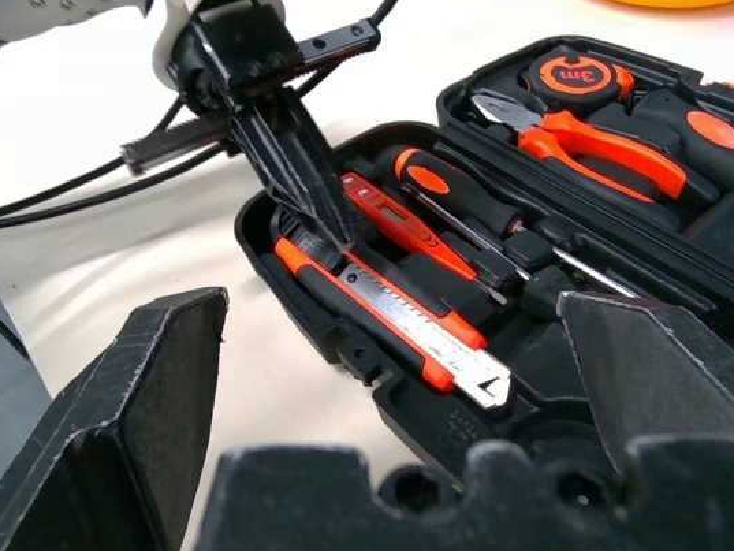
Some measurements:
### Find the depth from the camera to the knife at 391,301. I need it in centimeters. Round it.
Roughly 25 cm.

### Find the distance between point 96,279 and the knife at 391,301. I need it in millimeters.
That's roughly 178 mm.

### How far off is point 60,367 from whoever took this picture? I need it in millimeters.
Estimated at 269 mm.

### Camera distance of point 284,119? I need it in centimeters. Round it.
Approximately 25 cm.

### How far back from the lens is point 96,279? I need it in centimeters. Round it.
Somewhere near 31 cm.

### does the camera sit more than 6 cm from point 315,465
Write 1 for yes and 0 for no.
0

